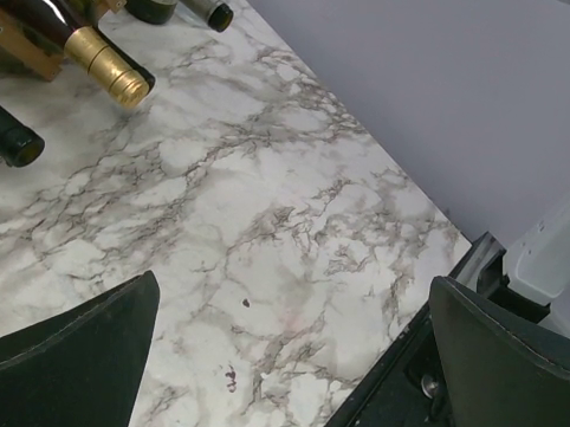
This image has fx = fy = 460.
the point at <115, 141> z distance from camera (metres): 0.52
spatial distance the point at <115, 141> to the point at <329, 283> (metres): 0.29
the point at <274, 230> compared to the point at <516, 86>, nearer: point at <274, 230>
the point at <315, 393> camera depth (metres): 0.45
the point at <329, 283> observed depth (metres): 0.55
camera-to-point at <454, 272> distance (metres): 0.71
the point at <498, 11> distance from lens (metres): 0.69
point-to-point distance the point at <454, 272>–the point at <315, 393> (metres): 0.36
